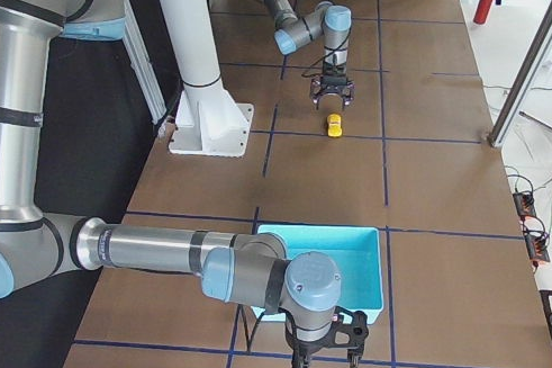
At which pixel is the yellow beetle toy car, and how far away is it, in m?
(334, 119), 1.474 m
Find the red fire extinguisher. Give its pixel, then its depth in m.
(481, 15), 2.090 m
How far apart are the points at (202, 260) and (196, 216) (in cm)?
59.5
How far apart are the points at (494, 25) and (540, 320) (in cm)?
169.0
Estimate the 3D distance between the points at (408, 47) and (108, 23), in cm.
144.2
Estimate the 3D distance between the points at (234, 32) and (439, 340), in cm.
158.0
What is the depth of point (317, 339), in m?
0.653
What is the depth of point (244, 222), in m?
1.255
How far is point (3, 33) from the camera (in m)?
0.533
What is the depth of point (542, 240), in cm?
128.2
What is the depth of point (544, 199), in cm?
143.7
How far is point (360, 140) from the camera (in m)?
1.462
